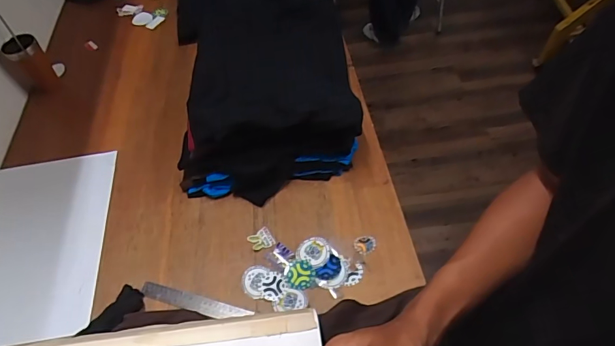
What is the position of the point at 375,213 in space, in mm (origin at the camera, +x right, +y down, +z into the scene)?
(138, 81, 842)

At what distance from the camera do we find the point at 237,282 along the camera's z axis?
2.514ft

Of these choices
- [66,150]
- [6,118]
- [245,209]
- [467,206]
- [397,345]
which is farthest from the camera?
[467,206]

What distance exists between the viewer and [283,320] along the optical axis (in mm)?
568

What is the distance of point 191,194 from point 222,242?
0.135 metres

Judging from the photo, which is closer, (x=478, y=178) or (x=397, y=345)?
(x=397, y=345)

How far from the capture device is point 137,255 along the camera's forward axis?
0.808 m

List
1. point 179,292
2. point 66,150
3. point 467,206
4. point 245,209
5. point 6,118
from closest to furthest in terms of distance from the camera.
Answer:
point 179,292, point 245,209, point 6,118, point 66,150, point 467,206

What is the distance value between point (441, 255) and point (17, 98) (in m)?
1.462

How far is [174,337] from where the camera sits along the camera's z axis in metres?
0.559

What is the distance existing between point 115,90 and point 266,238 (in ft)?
2.151

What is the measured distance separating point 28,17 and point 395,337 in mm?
1510

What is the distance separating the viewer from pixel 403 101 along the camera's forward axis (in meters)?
2.082

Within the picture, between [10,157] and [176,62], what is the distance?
48.2 cm

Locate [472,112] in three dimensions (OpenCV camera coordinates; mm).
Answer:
(813, -300, 2043)

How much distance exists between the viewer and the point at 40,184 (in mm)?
941

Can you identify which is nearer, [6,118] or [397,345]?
[397,345]

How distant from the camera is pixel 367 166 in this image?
2.968 ft

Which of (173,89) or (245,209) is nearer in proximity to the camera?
(245,209)

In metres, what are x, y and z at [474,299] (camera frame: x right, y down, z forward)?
(0.165, 0.124, 0.416)

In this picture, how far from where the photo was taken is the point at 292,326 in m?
0.563

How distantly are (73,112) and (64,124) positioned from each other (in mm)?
41

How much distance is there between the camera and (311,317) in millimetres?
566
